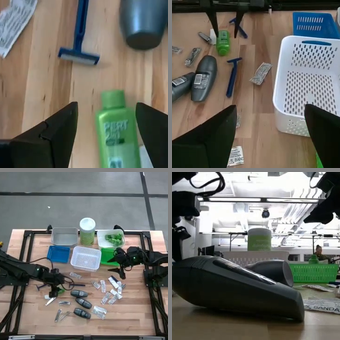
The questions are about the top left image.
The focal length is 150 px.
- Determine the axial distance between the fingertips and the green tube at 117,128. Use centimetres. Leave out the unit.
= 1.2
